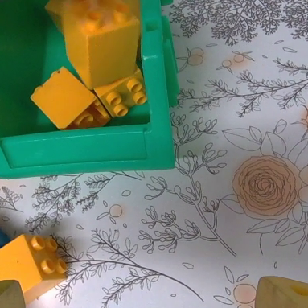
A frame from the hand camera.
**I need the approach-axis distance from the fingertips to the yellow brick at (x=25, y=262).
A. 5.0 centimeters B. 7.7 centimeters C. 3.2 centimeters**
B

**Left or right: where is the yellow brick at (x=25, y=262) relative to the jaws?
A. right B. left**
B

